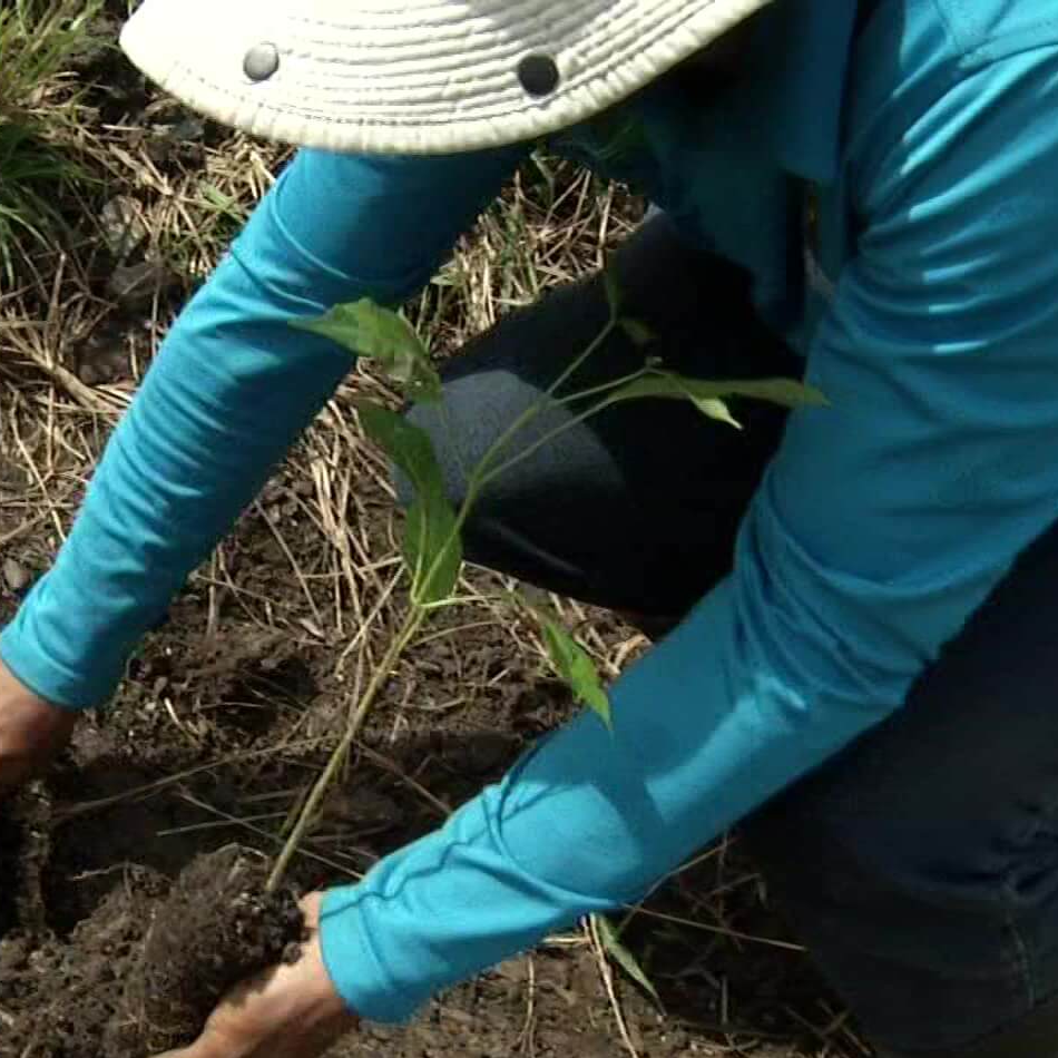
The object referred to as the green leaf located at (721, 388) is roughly 0.10 m long.
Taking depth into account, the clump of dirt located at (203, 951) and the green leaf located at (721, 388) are 0.44 m apart.
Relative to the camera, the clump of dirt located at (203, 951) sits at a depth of 1.64 m.
